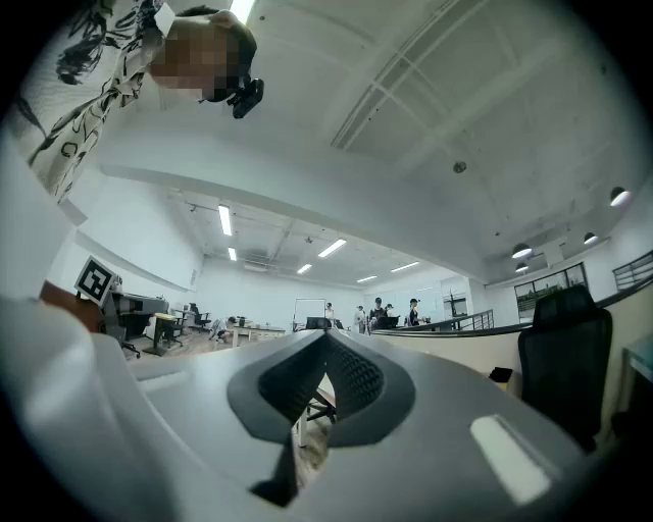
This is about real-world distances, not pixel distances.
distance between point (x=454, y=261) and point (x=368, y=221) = 2.69 meters
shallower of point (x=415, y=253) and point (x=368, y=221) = Point (x=368, y=221)
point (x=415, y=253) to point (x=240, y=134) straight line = 3.02 meters
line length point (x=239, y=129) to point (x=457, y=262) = 4.76 meters
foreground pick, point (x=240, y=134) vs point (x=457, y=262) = Point (x=240, y=134)
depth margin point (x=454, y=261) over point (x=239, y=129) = 1.59 meters
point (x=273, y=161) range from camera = 1.48 meters
